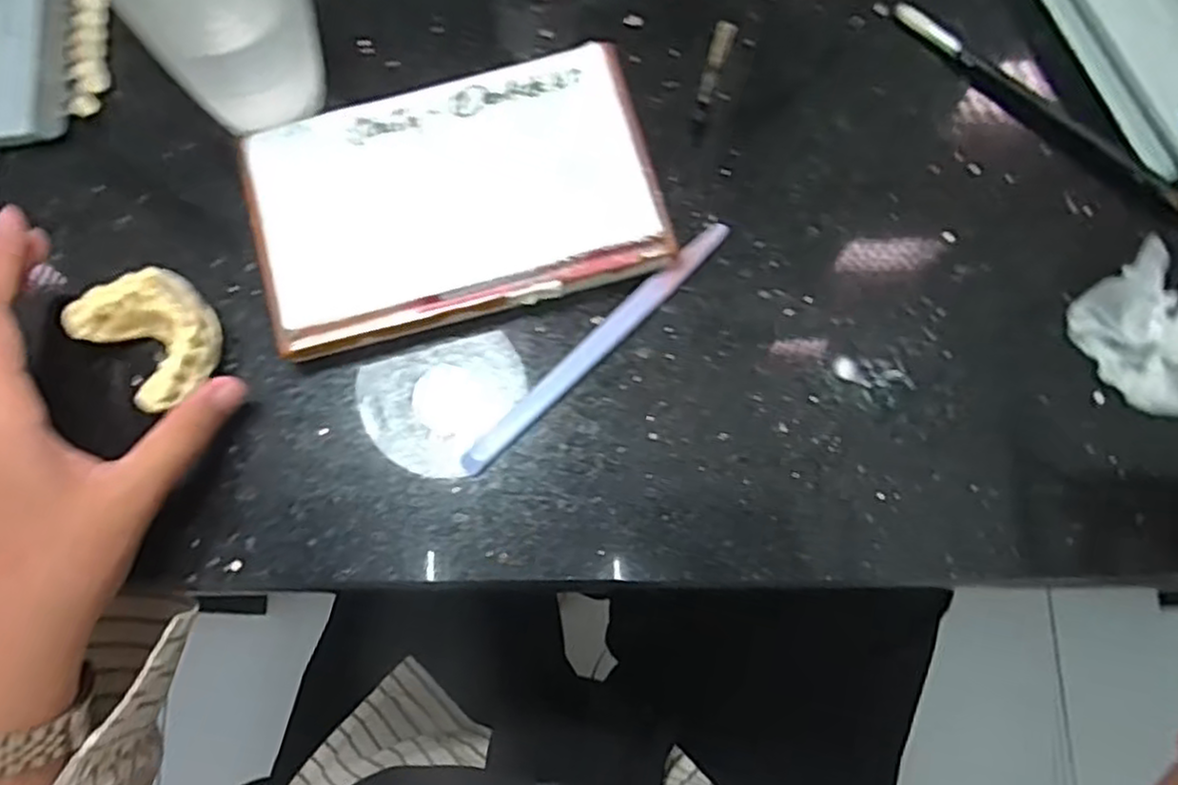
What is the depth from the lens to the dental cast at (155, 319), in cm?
28.0
